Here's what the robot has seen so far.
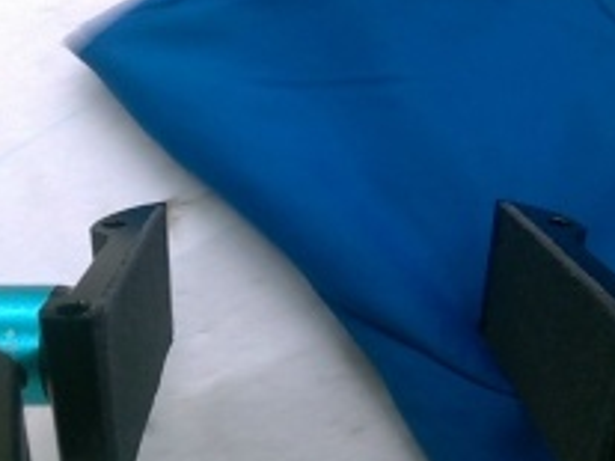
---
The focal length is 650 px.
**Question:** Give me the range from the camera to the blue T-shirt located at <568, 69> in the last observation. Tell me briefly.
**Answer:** Approximately 4.7 inches.

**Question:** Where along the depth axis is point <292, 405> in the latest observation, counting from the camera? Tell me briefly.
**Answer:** Estimated at 4.2 inches.

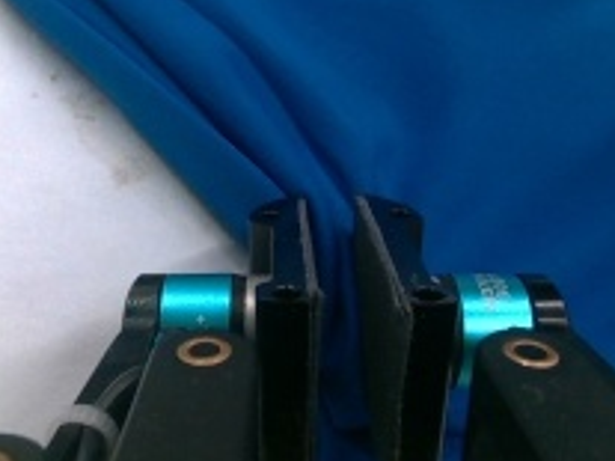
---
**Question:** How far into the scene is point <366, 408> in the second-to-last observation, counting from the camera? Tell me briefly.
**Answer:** 4.1 inches from the camera.

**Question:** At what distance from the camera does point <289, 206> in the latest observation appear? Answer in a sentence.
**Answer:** It's about 4.0 inches away.

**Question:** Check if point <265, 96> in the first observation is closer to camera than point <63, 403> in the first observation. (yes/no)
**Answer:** no

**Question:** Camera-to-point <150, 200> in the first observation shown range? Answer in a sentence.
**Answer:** It's 5.2 inches away.

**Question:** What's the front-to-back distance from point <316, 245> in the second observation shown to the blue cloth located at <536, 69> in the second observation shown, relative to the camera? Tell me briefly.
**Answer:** by 2.2 inches

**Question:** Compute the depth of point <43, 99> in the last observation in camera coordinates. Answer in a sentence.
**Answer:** It's roughly 4.8 inches from the lens.

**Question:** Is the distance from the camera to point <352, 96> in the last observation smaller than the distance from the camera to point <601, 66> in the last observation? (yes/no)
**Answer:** yes

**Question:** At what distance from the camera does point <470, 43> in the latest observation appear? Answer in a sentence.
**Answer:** It's about 6.2 inches away.

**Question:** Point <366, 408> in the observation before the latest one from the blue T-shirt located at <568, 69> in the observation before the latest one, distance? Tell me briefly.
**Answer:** Looks like 2.8 inches.

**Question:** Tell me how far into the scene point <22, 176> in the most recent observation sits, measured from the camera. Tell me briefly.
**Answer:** Looks like 4.4 inches.

